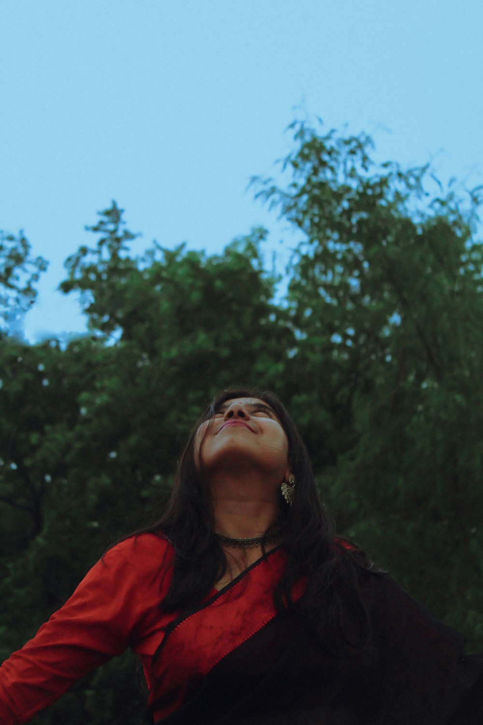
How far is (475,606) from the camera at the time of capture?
488cm

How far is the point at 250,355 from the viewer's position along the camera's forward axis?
29.3 ft

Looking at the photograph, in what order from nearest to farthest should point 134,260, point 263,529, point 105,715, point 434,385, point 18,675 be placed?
point 18,675
point 263,529
point 434,385
point 105,715
point 134,260

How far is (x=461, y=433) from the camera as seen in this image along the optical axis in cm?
519

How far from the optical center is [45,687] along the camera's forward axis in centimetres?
181

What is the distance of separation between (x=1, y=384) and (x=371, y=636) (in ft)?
26.0

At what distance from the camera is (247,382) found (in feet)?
27.8

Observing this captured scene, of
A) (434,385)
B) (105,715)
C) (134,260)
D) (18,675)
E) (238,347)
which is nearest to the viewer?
(18,675)

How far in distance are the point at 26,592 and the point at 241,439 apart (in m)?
6.61

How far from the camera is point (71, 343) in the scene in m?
9.89

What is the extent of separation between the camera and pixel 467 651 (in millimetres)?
4785

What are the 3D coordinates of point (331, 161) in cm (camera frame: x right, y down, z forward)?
(70, -155, 609)

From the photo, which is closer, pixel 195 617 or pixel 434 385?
pixel 195 617

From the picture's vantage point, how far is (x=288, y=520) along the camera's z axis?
7.30 feet

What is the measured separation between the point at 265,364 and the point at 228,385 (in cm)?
46

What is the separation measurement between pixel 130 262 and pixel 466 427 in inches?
280

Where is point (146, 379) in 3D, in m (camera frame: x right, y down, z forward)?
(-1.07, 0.19, 8.86)

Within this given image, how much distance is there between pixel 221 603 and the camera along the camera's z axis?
194 cm

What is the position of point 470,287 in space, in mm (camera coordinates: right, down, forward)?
(1632, -535, 5613)

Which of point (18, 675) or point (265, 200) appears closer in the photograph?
point (18, 675)

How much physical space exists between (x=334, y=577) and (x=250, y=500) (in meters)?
0.31

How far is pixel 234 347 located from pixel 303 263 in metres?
2.92
